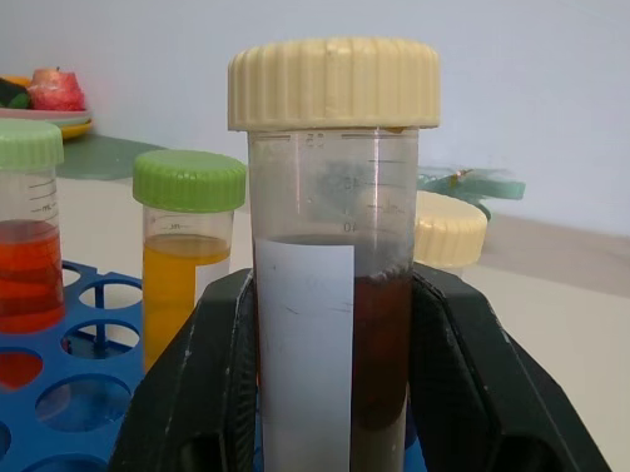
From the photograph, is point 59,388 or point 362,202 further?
point 59,388

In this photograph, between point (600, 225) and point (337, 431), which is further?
point (600, 225)

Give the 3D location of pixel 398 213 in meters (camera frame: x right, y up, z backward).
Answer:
(0.013, 0.003, -0.078)

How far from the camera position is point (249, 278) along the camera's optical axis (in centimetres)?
8.8

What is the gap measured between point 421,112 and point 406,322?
0.034 meters

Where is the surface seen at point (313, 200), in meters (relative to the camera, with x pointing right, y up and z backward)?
(0.000, 0.005, -0.075)

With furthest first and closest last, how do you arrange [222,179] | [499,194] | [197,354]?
[499,194] > [222,179] > [197,354]

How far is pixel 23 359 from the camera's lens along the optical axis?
16.3 centimetres

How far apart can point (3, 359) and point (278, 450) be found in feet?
0.424

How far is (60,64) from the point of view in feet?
2.369

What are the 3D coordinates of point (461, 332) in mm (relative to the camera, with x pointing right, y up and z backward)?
(20, -13, -69)

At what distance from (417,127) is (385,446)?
0.053 meters

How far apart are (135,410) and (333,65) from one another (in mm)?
53

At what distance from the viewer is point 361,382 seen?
0.256ft

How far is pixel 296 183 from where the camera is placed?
0.075 m

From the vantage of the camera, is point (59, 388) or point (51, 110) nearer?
point (59, 388)

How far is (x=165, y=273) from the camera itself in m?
0.149

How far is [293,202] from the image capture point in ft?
0.249

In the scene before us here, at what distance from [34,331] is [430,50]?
0.167 meters

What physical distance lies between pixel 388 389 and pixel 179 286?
0.087 metres

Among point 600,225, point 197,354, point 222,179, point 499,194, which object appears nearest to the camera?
point 197,354

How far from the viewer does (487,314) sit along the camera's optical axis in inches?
2.88

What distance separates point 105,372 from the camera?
158 millimetres
